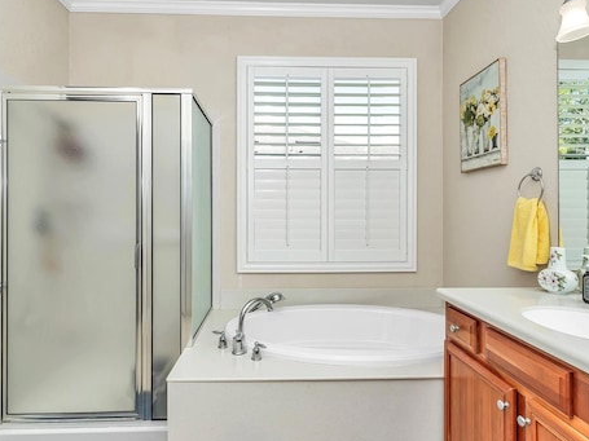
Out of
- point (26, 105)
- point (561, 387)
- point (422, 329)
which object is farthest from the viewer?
point (422, 329)

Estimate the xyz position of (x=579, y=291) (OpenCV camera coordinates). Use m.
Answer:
(1.11, 0.27, 1.48)

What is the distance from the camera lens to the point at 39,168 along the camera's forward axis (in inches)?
71.5

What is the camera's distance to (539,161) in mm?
1657

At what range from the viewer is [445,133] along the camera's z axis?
255 cm

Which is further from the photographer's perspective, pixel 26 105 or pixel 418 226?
pixel 418 226

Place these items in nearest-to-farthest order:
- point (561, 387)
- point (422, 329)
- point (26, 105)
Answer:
point (561, 387) → point (26, 105) → point (422, 329)

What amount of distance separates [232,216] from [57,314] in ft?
3.76

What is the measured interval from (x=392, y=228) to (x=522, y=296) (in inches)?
47.8

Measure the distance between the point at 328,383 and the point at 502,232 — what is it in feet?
3.87

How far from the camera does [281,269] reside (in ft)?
8.41

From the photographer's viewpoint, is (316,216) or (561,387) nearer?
(561,387)

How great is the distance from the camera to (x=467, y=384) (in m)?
1.40

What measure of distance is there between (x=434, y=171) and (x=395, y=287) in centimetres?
86

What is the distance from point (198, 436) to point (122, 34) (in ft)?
8.03

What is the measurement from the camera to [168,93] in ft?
6.06

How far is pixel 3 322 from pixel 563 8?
9.18 feet

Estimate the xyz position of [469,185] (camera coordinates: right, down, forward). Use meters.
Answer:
(1.05, -0.22, 2.26)

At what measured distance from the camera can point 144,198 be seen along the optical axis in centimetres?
186

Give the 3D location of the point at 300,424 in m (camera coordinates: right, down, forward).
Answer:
(0.02, 0.85, 1.58)

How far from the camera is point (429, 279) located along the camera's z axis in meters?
2.65

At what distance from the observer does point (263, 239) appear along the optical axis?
254cm

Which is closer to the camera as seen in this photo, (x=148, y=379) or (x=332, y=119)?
(x=148, y=379)
